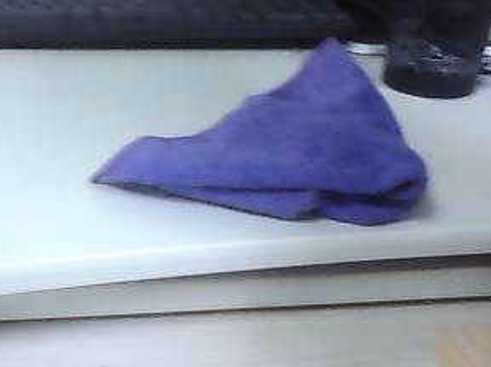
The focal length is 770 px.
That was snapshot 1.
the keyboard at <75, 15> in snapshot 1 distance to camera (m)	0.635
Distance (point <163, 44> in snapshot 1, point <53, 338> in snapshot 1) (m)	0.335
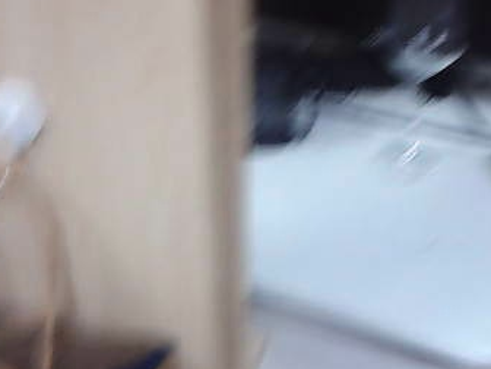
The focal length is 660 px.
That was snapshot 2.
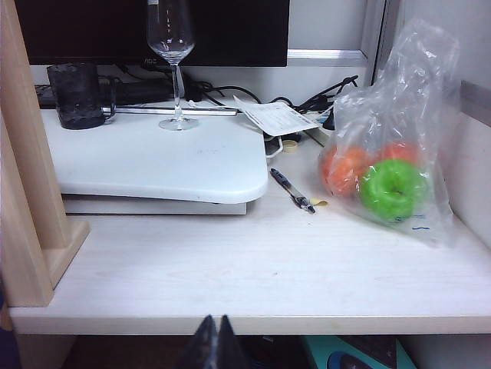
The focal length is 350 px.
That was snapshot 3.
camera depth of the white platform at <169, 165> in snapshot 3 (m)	0.485
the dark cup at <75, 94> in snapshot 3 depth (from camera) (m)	0.583
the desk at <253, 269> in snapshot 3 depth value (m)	0.385
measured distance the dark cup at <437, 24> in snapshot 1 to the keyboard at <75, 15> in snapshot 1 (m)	0.281
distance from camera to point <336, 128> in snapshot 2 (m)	0.810
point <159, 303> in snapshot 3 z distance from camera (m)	0.340
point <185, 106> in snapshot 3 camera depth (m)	0.750
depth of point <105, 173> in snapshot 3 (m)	0.464
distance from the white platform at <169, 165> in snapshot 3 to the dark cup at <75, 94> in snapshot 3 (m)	0.237
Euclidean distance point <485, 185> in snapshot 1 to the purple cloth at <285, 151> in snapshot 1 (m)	0.132
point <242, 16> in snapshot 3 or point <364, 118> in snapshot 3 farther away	point <242, 16> in snapshot 3
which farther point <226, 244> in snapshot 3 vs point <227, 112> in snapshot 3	point <227, 112> in snapshot 3
